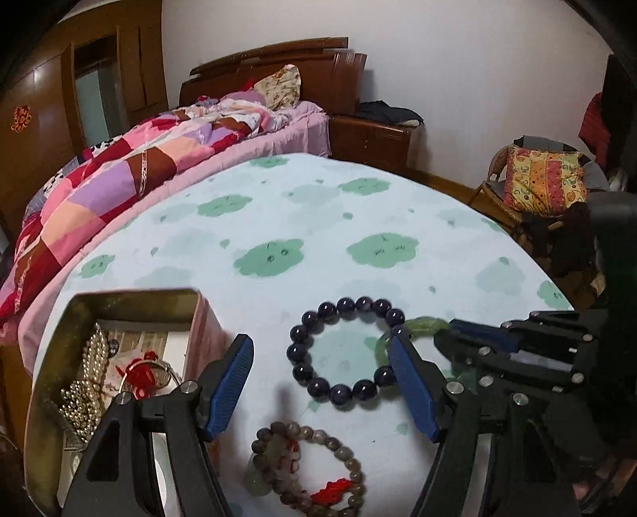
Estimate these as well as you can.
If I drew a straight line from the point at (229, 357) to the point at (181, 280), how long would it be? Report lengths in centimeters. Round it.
14

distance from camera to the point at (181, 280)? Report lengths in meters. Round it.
0.20

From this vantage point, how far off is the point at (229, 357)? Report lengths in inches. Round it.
4

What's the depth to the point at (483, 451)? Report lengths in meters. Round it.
0.10

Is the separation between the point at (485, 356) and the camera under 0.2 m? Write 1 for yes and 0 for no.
1

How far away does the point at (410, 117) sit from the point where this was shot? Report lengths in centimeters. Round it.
123

